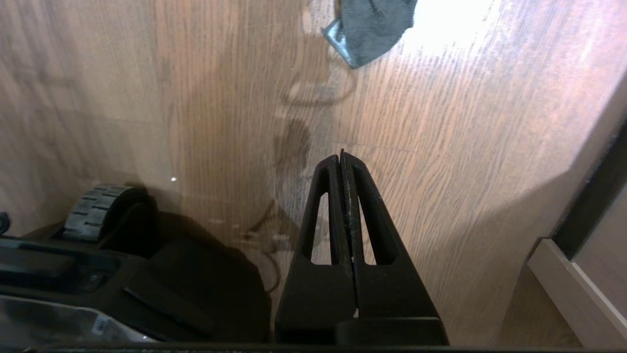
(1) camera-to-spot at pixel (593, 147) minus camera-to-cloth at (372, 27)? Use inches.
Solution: 3.6 in
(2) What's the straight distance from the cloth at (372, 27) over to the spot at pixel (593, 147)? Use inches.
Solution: 14.4 in
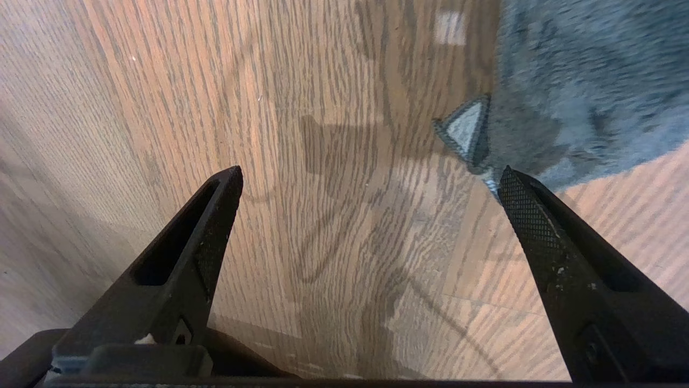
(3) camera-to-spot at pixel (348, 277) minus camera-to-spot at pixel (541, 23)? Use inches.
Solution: 7.4 in
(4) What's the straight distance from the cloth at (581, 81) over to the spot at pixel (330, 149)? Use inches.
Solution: 5.6 in
